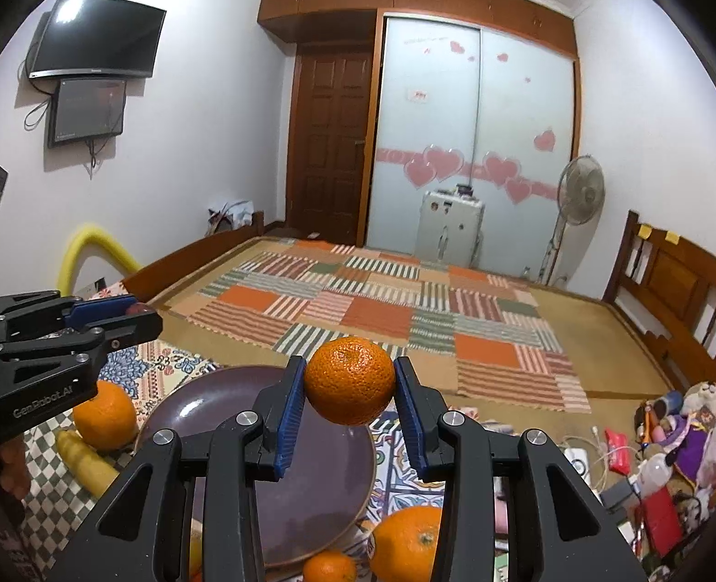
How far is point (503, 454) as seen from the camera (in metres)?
0.06

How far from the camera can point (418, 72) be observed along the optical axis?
1.52 metres

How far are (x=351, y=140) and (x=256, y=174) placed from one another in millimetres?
917

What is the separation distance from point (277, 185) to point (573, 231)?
2655 mm

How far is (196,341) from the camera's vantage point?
0.59 meters

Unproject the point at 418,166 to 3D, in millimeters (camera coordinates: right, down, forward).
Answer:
(431, -869, 1820)

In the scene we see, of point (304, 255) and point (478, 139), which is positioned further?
point (478, 139)

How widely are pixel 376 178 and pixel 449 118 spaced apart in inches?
27.64

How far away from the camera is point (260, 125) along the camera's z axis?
2.09 m

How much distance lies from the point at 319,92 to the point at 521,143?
1858 millimetres

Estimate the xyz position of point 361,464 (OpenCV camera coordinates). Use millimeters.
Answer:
(4, 129, 182)

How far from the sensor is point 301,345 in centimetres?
63.3

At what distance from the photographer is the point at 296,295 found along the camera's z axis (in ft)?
2.79

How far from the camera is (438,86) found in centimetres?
153.4

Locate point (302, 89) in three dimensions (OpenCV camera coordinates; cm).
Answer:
(-52.0, -197.9, 223.0)

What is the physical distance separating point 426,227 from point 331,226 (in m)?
1.32

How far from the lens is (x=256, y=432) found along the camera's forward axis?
0.233 ft

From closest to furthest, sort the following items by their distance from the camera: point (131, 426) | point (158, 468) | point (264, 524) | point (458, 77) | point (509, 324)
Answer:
1. point (158, 468)
2. point (264, 524)
3. point (131, 426)
4. point (509, 324)
5. point (458, 77)

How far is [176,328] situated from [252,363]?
0.858 ft

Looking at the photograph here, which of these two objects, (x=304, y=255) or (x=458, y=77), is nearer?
(x=304, y=255)

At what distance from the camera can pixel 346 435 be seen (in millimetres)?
211

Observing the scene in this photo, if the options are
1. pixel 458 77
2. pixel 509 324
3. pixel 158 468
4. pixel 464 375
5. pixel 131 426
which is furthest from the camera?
pixel 458 77

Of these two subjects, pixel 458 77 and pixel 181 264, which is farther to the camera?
pixel 458 77
